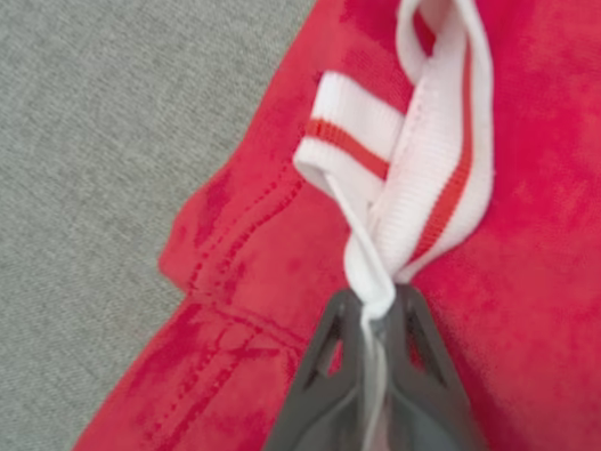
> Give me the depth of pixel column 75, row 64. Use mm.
~171mm
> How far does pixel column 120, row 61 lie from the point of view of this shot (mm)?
~167mm
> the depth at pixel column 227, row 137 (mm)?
~152mm
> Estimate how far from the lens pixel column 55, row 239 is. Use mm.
~160mm
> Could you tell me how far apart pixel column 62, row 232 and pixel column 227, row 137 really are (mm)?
~53mm
